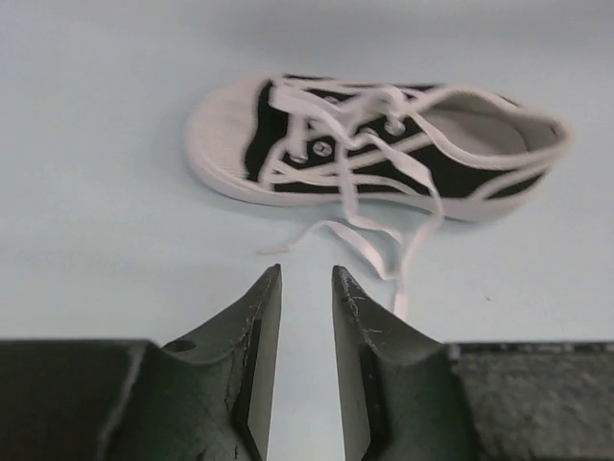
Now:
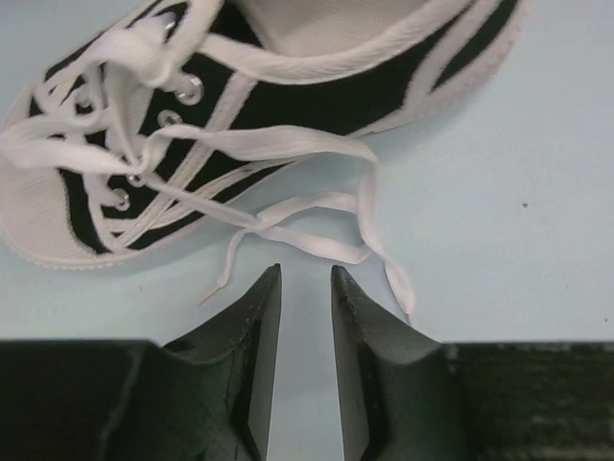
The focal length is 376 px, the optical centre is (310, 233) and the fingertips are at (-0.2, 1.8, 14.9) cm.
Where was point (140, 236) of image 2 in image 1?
[289, 182]
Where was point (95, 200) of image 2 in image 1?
[287, 146]
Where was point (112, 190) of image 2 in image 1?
[304, 147]
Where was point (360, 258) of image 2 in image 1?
[386, 277]
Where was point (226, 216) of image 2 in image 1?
[348, 202]
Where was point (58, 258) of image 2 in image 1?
[216, 166]
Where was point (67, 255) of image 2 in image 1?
[225, 168]
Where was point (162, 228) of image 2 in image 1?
[308, 185]
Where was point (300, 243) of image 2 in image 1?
[360, 246]
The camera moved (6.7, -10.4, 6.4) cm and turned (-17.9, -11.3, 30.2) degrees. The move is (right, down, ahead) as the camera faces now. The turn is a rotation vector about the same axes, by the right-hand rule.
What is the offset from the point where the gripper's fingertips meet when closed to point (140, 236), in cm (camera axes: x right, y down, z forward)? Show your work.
Match in image 1: (289, 182)
Lens distortion: small
Without the rotation = (289, 182) rotated by (17.9, 11.3, -30.2) degrees = (304, 58)
Parallax in y = 58 - 236 = -178 px
Pixels from centre = 58 - 233 = -175 px
Depth = (focal length * move down - pixels from centre * move ahead) / parallax = (376 * (-10.4) - (-175) * 6.4) / (-178) = (-3910.4 - (-1120)) / (-178) = -2790.4 / (-178) = 15.7 cm
Right of the camera = (x - centre x) * depth / focal length = (140 - 310) * 15.7 / 376 = -7.1 cm
Down from the camera = (y - centre y) * depth / focal length = (236 - 233) * 15.7 / 376 = 0.1 cm
Offset = (right, down, depth) - fingertips = (-7.1, 0.1, 15.7) - (-0.2, 1.8, 14.9) = (-6.9, -1.7, 0.8) cm
Would the fingertips close on that exact spot? no
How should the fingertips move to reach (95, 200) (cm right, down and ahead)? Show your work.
Match in image 1: (287, 146)
Lens distortion: small
Without the rotation = (287, 146) rotated by (17.9, 11.3, -30.2) degrees = (281, 22)
Parallax in x = 281 - 95 = 186 px
Pixels from centre = 281 - 310 = -29 px
Depth = (focal length * move right - pixels from centre * move ahead) / parallax = (376 * 6.7 - (-29) * 6.4) / 186 = (2519.2 - (-185.6)) / 186 = 2704.8 / 186 = 14.5 cm
Right of the camera = (x - centre x) * depth / focal length = (95 - 310) * 14.5 / 376 = -8.3 cm
Down from the camera = (y - centre y) * depth / focal length = (200 - 233) * 14.5 / 376 = -1.3 cm
Offset = (right, down, depth) - fingertips = (-8.3, -1.3, 14.5) - (-0.2, 1.8, 14.9) = (-8.1, -3.1, -0.4) cm
Would the fingertips close on that exact spot? no
